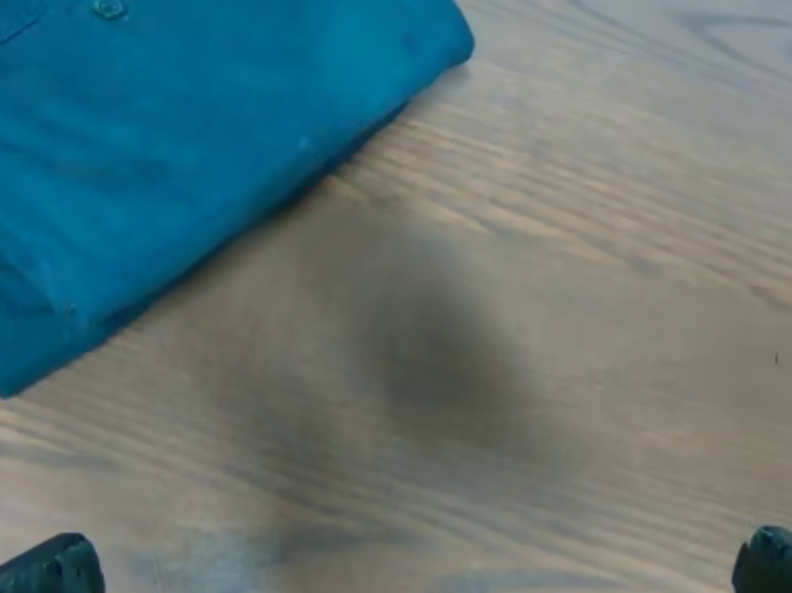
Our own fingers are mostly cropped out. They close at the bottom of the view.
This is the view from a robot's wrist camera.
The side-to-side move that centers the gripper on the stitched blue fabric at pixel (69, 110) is 15.6 centimetres left.
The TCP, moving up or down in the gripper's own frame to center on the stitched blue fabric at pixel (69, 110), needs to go 2.8 centimetres up.
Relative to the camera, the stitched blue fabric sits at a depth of 29.7 centimetres.
